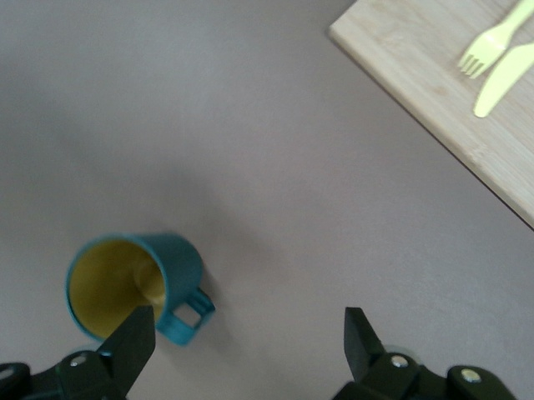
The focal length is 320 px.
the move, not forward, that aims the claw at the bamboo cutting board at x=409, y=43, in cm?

right: 14.4 cm; up: 20.3 cm

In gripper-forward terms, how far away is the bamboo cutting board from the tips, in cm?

16.2 cm

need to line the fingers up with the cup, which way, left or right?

left

